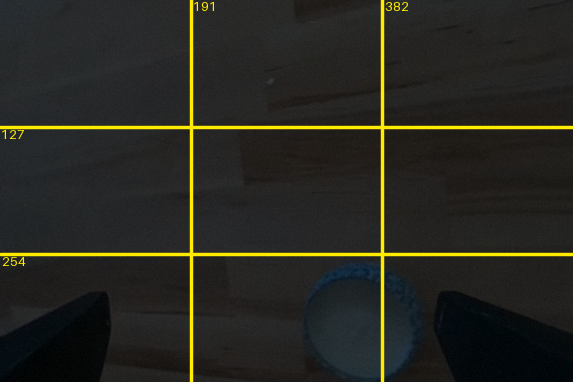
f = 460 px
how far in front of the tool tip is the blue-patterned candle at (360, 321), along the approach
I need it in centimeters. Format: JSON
{"result_cm": 12}
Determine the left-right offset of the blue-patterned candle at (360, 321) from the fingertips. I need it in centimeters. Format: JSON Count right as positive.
{"right_cm": 5}
